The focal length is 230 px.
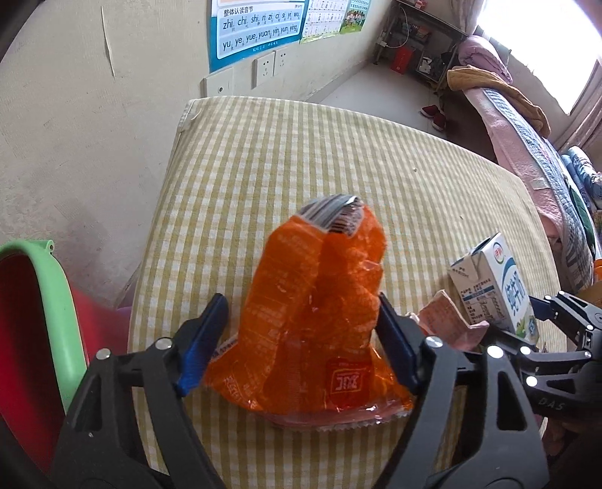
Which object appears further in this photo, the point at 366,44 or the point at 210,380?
the point at 366,44

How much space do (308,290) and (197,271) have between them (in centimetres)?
7.7

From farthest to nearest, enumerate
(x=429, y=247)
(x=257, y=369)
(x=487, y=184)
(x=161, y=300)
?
(x=487, y=184) > (x=429, y=247) > (x=161, y=300) > (x=257, y=369)

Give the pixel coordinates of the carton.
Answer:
(496, 282)

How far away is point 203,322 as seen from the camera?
0.087 metres

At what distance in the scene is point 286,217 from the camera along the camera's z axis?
0.506ft

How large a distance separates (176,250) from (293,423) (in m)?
0.119

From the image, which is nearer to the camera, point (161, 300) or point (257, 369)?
point (257, 369)

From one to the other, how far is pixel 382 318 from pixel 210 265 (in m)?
0.099

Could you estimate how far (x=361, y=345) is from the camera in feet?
0.282

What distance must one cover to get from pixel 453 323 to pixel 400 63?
7.580ft

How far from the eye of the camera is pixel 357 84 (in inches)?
49.29

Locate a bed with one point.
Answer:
(534, 123)

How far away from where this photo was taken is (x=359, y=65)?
1314 mm

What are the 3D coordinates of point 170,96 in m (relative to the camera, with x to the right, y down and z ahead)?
(-0.226, -0.244, 0.304)

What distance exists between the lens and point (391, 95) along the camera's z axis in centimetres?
128.0

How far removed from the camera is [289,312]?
0.085 meters

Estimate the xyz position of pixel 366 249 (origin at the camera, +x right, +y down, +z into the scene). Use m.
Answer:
(0.027, 0.006, 0.090)

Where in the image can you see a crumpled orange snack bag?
(320,309)

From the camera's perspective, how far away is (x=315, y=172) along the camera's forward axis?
17.8 cm
